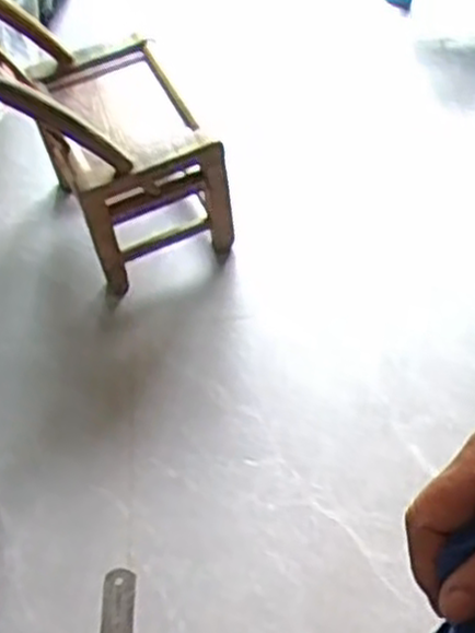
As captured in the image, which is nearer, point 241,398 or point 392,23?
point 241,398

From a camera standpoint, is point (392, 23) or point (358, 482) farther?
point (392, 23)

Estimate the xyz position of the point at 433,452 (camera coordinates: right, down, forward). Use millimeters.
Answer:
(382, 264, 1622)

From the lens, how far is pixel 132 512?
152.7 cm

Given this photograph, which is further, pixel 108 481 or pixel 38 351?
pixel 38 351

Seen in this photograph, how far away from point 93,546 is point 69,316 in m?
0.545

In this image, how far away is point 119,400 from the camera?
1.697m

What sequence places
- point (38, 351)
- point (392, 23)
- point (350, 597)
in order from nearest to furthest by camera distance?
point (350, 597), point (38, 351), point (392, 23)

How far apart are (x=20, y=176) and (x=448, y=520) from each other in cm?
174.6

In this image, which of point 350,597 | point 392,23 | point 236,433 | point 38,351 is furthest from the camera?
point 392,23

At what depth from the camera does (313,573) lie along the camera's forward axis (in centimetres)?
148.6

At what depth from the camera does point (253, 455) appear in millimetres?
1621

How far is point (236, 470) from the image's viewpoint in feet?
5.245

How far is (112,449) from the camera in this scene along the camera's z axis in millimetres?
1619

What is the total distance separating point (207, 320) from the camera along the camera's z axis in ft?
5.831

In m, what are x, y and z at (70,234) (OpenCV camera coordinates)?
(-0.365, -0.178, 1.878)

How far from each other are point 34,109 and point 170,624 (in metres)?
0.886

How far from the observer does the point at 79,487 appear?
1.560 meters

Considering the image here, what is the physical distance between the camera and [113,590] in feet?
2.444

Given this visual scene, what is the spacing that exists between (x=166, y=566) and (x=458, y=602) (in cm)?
119.6

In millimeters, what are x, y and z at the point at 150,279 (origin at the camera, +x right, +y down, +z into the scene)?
(-183, -77, 1799)

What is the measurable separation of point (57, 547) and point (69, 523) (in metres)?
0.047

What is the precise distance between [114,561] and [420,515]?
1.213 m
